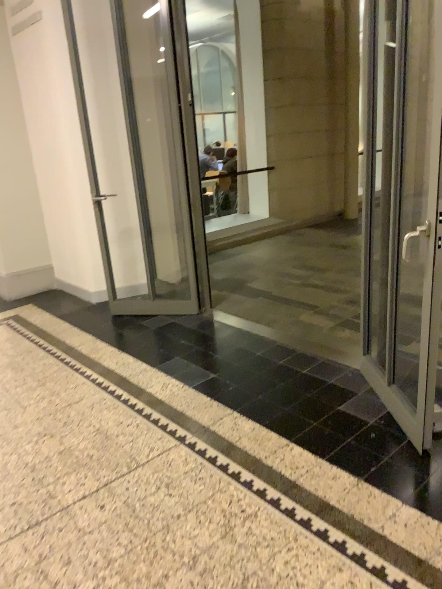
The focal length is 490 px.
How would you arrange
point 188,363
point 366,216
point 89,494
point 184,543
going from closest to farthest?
point 184,543 < point 89,494 < point 366,216 < point 188,363

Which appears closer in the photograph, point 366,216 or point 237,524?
point 237,524

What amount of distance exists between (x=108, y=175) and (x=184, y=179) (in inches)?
33.5

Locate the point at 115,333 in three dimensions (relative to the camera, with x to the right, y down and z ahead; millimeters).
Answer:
(-844, 367, 3912)

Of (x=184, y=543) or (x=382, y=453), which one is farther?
(x=382, y=453)

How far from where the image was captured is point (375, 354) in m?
2.84

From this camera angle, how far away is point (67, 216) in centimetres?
476

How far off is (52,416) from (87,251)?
2153 mm

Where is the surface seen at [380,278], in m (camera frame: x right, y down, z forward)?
(0.86, -0.05, 2.62)

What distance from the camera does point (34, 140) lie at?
4.70m

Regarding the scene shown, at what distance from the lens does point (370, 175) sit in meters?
2.61

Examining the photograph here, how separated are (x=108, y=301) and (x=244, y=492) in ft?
9.03

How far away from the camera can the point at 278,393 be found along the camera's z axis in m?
2.85

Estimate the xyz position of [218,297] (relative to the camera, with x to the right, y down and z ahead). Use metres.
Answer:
(-0.01, 0.08, 4.55)

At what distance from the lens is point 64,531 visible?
1954 mm

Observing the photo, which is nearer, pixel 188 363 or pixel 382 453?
pixel 382 453

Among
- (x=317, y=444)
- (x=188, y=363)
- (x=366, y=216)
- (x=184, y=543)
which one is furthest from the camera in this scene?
(x=188, y=363)

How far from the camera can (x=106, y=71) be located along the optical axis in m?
4.20

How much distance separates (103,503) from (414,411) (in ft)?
4.87

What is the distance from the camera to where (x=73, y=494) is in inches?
85.0

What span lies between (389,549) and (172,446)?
110 cm

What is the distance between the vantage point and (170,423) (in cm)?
265

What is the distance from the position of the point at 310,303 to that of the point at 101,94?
260cm
